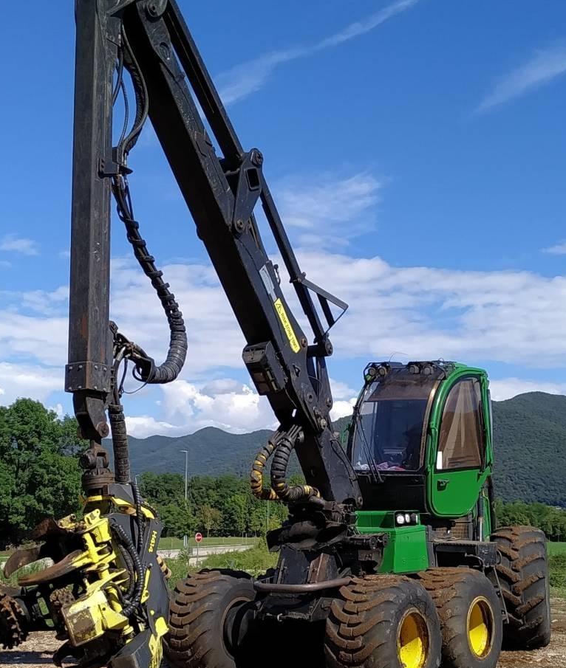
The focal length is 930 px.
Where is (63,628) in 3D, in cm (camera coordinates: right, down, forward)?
(-137, 184, 580)

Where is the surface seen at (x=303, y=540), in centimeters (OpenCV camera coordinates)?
(20, 199, 895)

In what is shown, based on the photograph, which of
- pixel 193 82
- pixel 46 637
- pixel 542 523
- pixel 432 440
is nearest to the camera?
pixel 193 82

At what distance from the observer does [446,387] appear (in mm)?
10215

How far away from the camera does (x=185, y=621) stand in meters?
8.37

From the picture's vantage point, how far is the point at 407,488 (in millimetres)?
9915

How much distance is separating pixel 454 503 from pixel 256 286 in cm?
368

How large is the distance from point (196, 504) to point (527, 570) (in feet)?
230

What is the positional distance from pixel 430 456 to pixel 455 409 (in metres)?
0.75

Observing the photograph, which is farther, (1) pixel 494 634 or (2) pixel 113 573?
(1) pixel 494 634

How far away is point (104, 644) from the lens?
5.85 meters

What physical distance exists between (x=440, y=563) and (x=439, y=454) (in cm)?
124

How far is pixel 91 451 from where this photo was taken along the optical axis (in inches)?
245

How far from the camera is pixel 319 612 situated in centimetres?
828

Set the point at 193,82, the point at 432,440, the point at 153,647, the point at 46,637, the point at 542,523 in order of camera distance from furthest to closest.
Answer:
the point at 542,523, the point at 46,637, the point at 432,440, the point at 193,82, the point at 153,647

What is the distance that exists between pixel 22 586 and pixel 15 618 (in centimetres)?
33

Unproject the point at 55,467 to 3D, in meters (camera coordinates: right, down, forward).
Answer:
(-13.40, 7.87, 54.69)

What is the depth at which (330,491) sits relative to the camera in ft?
29.9

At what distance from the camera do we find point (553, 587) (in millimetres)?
19046

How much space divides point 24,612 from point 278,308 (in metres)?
3.67

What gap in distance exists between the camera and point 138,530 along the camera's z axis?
6246mm

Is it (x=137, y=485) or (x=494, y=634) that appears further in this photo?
(x=494, y=634)
